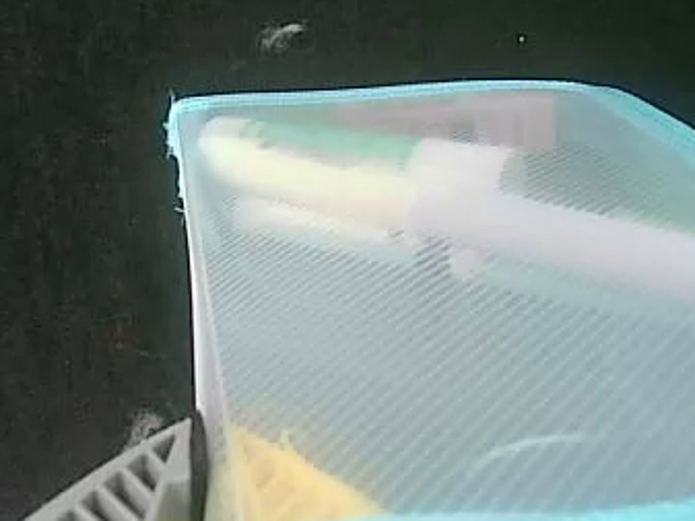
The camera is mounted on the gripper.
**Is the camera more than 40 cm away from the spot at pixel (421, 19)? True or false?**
False

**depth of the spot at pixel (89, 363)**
27.7 cm

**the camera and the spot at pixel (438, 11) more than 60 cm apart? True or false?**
False

